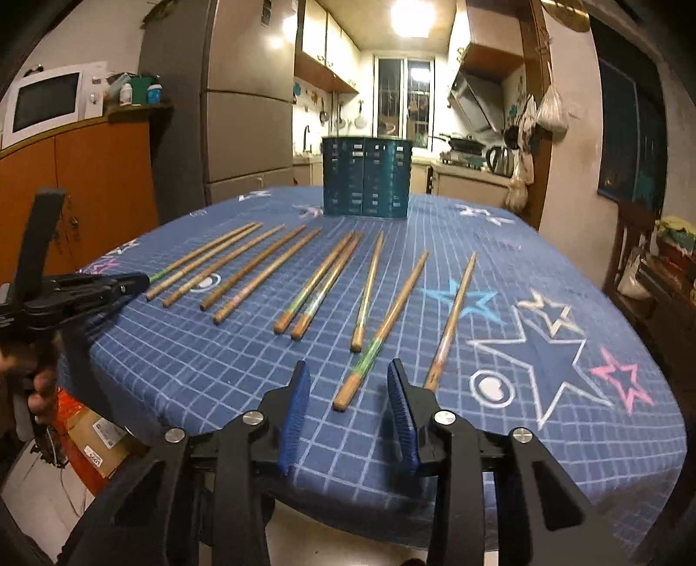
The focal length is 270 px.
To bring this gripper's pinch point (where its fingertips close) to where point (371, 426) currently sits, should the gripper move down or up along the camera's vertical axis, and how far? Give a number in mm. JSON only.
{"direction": "down", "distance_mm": 23}

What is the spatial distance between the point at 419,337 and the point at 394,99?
3682mm

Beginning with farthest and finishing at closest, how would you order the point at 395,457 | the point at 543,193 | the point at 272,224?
the point at 543,193 → the point at 272,224 → the point at 395,457

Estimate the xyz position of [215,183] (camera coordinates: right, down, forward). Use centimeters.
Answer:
(-46.4, -39.8, 80.3)

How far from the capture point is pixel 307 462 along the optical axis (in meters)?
0.096

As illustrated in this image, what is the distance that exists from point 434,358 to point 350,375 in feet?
0.177

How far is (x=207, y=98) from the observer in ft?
2.043

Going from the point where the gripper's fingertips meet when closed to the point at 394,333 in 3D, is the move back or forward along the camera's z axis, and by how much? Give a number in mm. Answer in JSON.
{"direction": "forward", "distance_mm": 46}

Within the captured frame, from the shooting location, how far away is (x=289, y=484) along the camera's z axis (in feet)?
0.284

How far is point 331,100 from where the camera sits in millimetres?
2731

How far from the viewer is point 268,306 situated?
200 mm

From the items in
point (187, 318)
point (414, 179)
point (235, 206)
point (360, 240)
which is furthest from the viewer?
point (414, 179)

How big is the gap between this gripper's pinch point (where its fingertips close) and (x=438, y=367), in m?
0.050

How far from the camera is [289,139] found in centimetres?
113.6

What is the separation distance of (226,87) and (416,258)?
3.107ft

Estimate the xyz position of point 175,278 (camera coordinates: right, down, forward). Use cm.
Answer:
(-17.8, -1.8, 23.7)

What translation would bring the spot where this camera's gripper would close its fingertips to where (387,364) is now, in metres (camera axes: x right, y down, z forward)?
(0.022, 0.002, 0.021)

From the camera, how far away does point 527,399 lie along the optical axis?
11.8 cm

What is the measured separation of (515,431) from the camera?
0.062 metres

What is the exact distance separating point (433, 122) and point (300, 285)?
3516 mm

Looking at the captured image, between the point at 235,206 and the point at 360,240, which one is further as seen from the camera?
the point at 235,206

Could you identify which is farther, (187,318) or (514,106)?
(514,106)

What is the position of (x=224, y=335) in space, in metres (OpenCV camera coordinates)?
(-0.083, 0.027, 0.168)

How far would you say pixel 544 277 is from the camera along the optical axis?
261mm

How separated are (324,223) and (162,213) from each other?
963 millimetres

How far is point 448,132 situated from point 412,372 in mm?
3512

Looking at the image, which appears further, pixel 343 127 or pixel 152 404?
pixel 343 127
